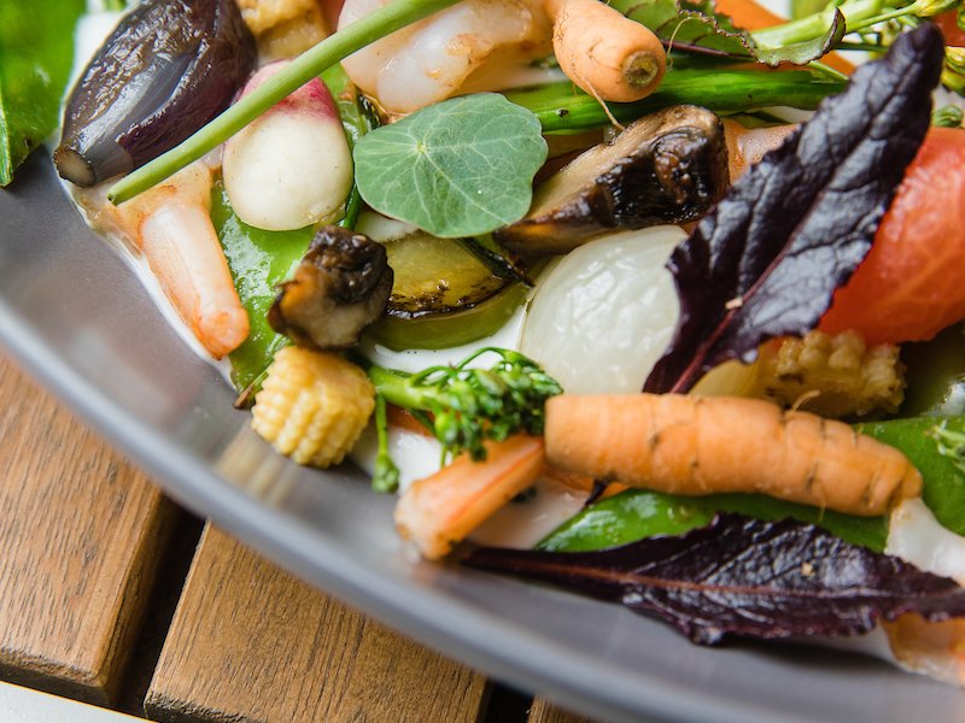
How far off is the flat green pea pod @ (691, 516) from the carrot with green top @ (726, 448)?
13 millimeters
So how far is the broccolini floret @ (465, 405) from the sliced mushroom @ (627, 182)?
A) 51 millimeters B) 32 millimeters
A
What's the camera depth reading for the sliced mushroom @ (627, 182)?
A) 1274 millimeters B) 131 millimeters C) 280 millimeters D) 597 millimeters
C
